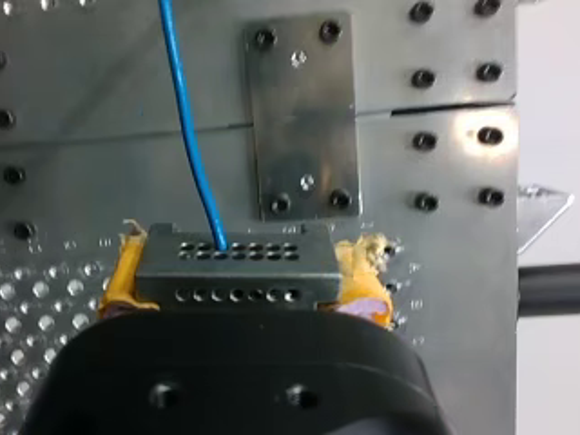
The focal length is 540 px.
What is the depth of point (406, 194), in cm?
29.5
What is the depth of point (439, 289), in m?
0.303
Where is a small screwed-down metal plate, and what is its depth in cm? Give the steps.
Pixel: (298, 48)
Edges: (255, 119), (354, 113)
Size in pixels = √((354 - 255)² + (119 - 113)²) = 99 px
Real size ≈ 5.2 cm
Distance = focal length · real size / size in pixels = 540 · 5.2 / 99 = 28.4 cm
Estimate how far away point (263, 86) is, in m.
0.287
